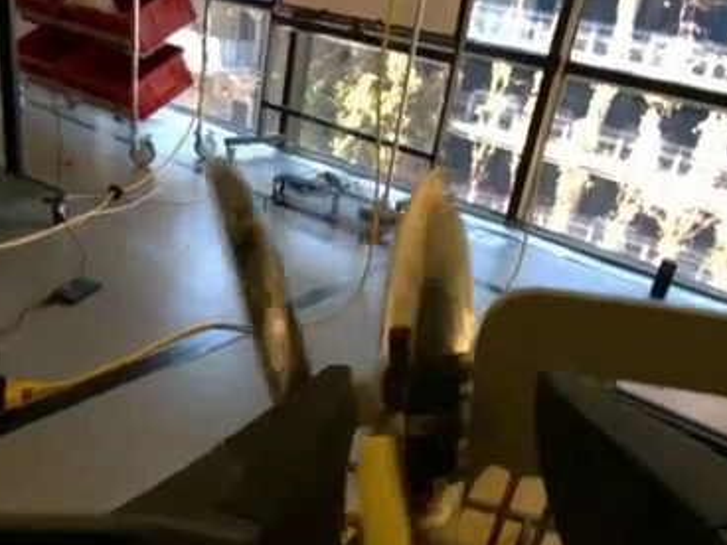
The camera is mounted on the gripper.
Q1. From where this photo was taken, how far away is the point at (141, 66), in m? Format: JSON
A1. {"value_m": 3.07}

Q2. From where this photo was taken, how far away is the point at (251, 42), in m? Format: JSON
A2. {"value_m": 3.52}

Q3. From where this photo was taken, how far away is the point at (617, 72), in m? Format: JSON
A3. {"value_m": 2.78}

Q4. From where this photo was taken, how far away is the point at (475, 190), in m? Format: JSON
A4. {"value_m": 3.21}

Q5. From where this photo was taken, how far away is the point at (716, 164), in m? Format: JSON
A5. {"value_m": 2.68}

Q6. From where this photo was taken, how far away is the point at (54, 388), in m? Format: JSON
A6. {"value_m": 1.54}

